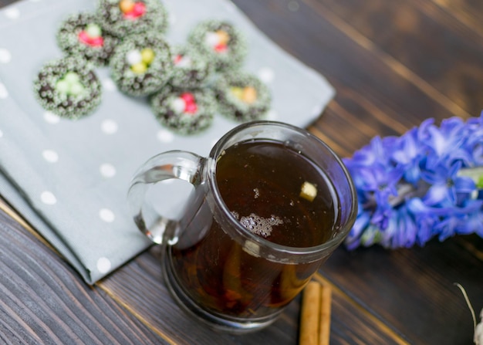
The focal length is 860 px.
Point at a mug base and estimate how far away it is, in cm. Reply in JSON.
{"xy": [204, 313], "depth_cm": 47.7}
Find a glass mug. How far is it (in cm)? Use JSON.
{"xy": [247, 221], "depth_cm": 43.5}
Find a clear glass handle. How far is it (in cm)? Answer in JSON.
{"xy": [153, 177], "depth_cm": 45.3}
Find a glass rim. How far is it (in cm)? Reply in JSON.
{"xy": [257, 238], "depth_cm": 41.6}
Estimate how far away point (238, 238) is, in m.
0.424
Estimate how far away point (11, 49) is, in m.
0.525
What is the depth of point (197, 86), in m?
0.556
